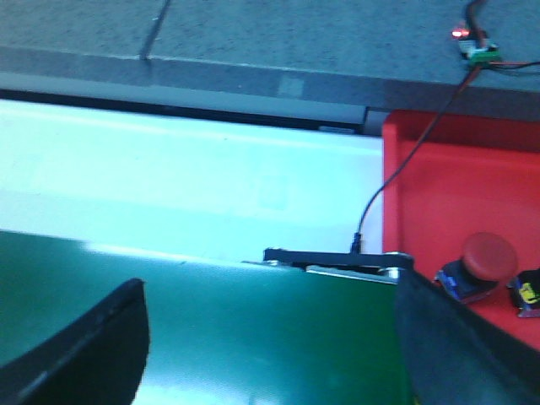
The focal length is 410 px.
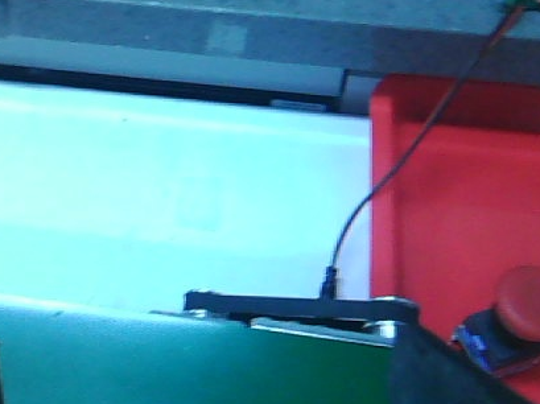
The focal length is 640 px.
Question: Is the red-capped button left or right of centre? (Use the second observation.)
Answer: right

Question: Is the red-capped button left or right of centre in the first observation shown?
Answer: right

